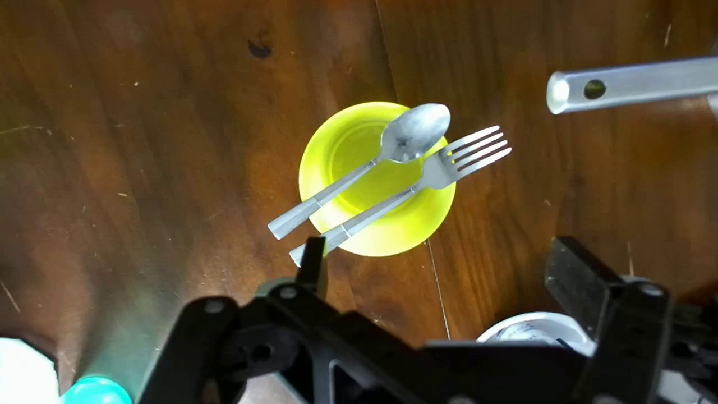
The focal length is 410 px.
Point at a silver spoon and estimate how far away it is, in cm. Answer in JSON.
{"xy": [415, 131], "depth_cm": 28.8}
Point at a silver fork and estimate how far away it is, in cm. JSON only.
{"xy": [452, 163], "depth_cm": 29.7}
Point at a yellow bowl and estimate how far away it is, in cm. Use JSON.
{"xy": [343, 146], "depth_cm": 35.2}
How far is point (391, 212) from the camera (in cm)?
36.8
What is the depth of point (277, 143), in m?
0.355
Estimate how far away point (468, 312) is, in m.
0.401
